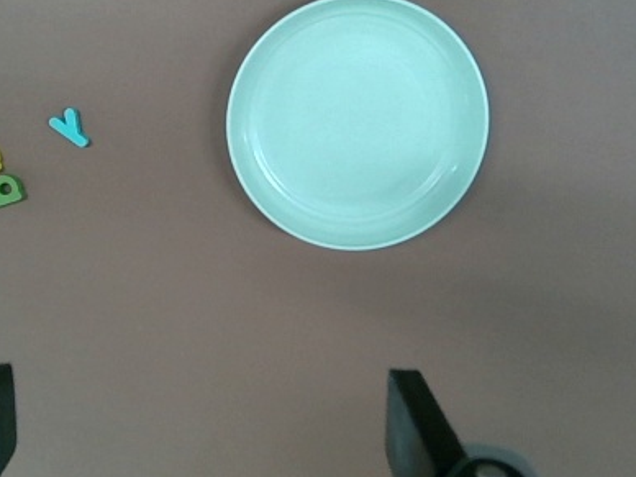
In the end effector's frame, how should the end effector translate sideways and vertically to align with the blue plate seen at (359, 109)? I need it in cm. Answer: You'd move 10.2 centimeters right and 5.4 centimeters up.
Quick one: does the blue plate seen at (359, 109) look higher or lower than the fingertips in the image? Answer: The blue plate seen at (359, 109) is higher in the image.
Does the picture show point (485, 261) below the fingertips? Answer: No.
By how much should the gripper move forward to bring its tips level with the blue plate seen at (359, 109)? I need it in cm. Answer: 34.4 centimeters.
